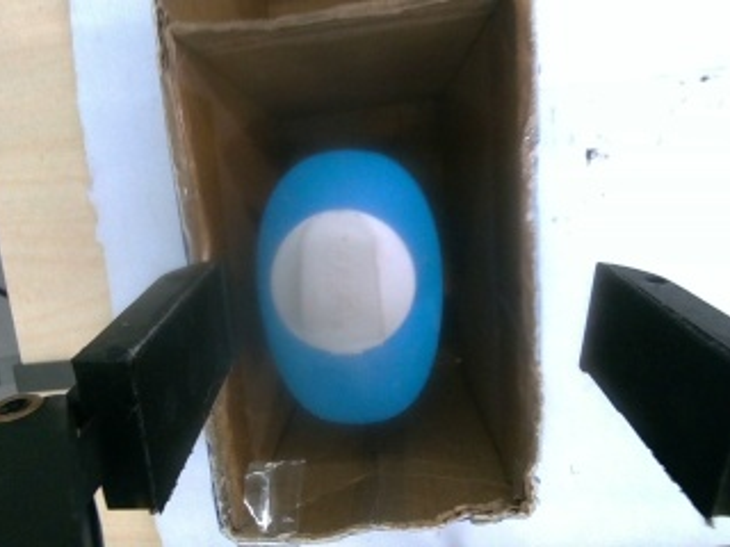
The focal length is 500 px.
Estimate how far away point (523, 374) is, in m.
0.141
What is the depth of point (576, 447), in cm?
30.9
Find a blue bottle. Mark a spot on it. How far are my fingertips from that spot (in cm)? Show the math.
Where the fingertips would meet: pixel (403, 302), depth ≈ 11.2 cm
Blue bottle: pixel (350, 301), depth ≈ 10.7 cm
Forward = object depth − fingertip depth = 10.7 − 11.2 = -0.5 cm
Right of the fingertips ≈ -1.2 cm
Down from the fingertips ≈ 0.0 cm
Distance = √(forward² + right² + down²) = √((-0.5)² + (-1.2)² + 0.0²) = 1.3 cm
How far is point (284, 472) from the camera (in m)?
0.175
